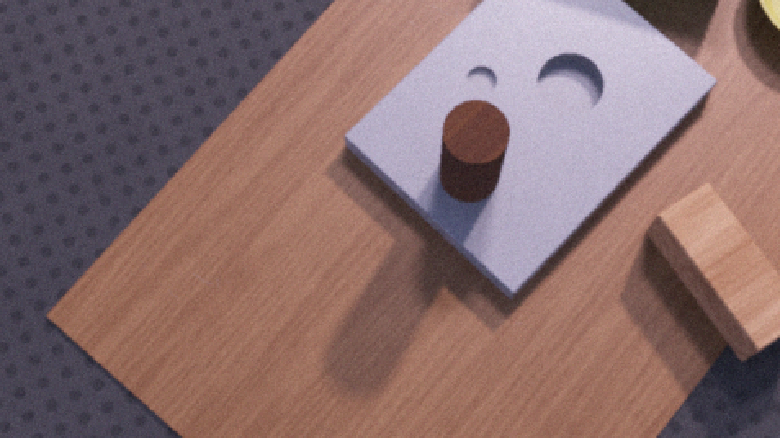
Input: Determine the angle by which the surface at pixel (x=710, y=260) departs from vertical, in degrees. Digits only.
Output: 90
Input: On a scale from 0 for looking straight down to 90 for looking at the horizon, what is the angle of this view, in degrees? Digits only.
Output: 14
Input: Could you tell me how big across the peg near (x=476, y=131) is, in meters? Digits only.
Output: 0.027
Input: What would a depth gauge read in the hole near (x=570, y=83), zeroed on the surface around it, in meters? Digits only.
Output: 0.009
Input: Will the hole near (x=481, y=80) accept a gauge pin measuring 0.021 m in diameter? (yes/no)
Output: no
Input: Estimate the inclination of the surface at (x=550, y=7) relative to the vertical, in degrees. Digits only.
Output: 90
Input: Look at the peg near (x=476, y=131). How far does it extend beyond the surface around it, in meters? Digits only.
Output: 0.060
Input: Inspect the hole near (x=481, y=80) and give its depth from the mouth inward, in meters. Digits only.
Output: 0.003
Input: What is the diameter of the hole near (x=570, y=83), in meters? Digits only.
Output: 0.030
